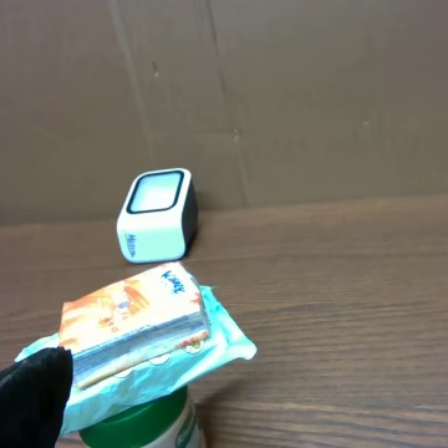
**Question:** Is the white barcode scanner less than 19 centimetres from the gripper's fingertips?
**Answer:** no

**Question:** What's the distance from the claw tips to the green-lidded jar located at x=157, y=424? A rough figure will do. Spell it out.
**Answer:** sixteen centimetres

